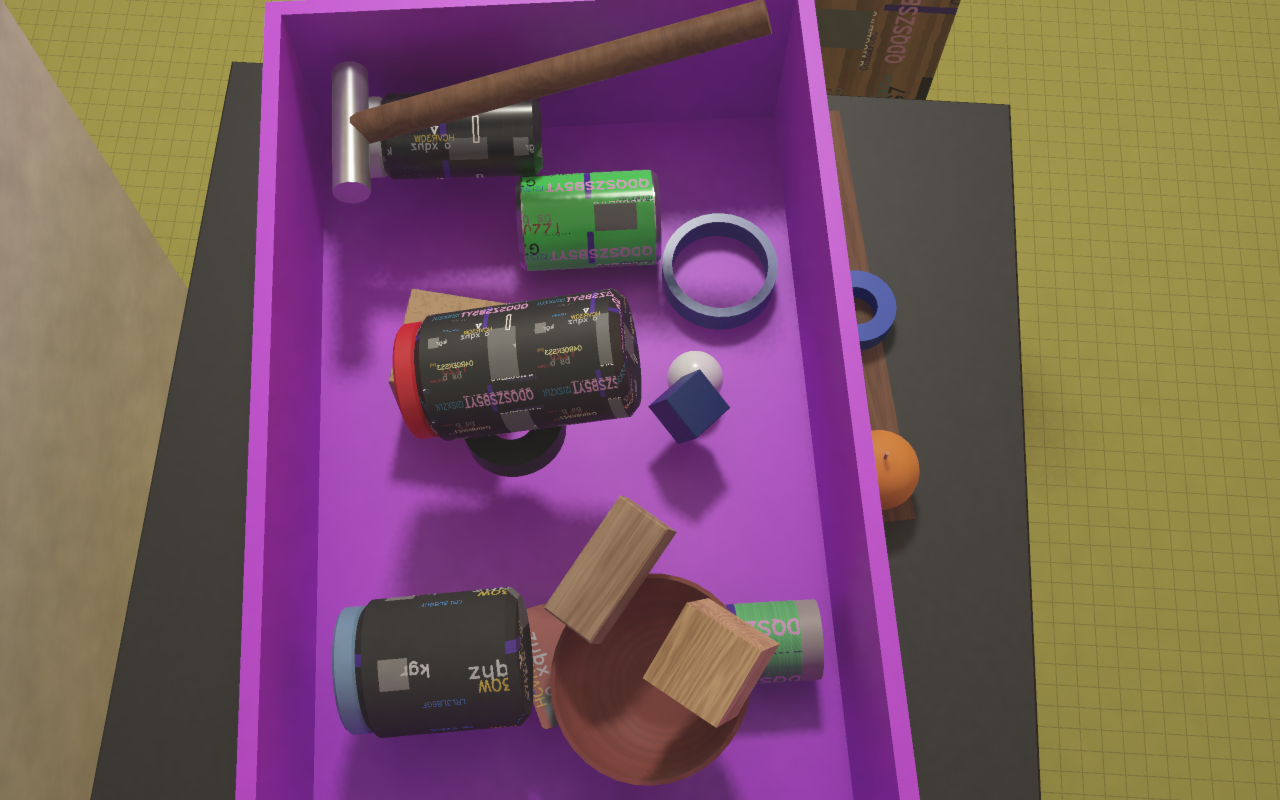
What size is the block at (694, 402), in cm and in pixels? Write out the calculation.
True size ≈ 4.6 cm
Opposite edges: (665, 426), (714, 387)
Apparent size = √((714 − 665)² + (426 − 387)²) = 63 px
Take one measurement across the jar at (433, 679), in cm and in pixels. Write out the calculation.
True size ≈ 8.7 cm
Opposite edges: (426, 595), (438, 732)
Apparent size = √((438 − 426)² + (732 − 595)²) = 138 px
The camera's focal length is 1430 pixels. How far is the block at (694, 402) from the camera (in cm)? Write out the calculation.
Depth = focal length × true size / apparent size = 1430 × 4.6 / 63 = 104.4 cm
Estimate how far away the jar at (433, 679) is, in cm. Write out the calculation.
Depth = focal length × true size / apparent size = 1430 × 8.7 / 138 = 90.2 cm
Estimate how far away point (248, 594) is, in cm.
88.1
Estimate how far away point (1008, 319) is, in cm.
114.3
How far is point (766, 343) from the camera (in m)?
1.129
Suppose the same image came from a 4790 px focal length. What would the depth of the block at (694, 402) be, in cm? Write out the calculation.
Depth = focal length × true size / apparent size = 4790 × 4.6 / 63 = 349.7 cm
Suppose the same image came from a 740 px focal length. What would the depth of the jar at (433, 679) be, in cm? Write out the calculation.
Depth = focal length × true size / apparent size = 740 × 8.7 / 138 = 46.7 cm
